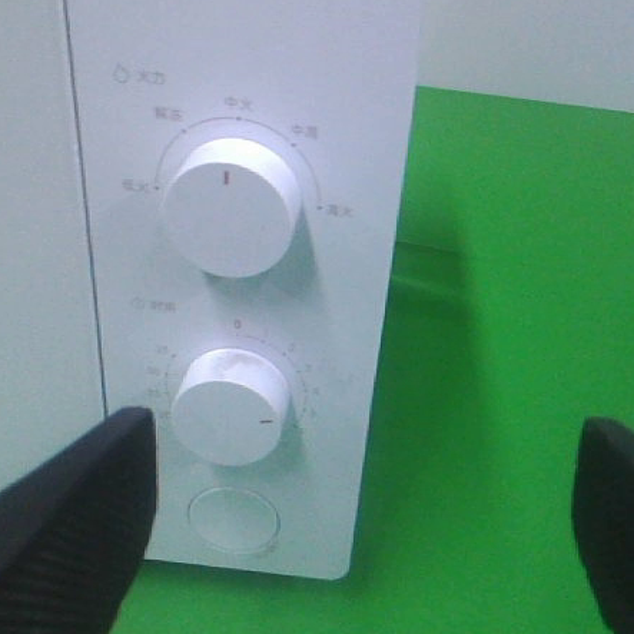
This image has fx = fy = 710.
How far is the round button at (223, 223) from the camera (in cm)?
20.2
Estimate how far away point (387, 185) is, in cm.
21.1
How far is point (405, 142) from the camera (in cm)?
20.5
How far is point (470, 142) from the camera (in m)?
0.798
